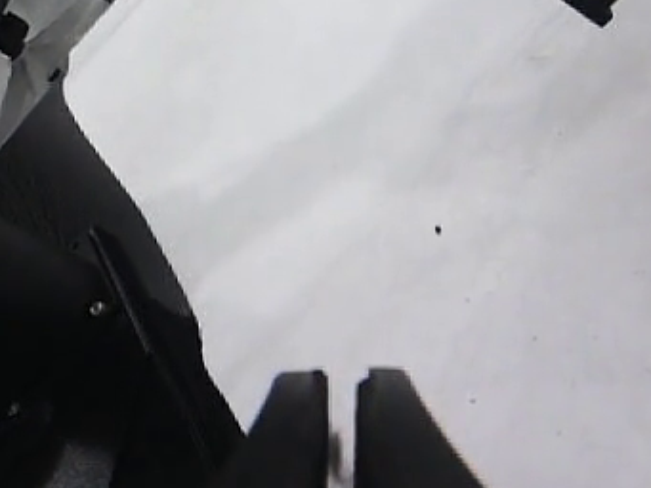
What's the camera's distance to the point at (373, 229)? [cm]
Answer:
40.5 cm.
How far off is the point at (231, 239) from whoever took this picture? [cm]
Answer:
47.0 cm.
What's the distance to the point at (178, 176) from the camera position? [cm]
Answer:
52.9 cm.
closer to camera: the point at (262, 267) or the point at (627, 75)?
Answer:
The point at (627, 75).
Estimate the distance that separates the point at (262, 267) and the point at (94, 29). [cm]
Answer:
34.4 cm.
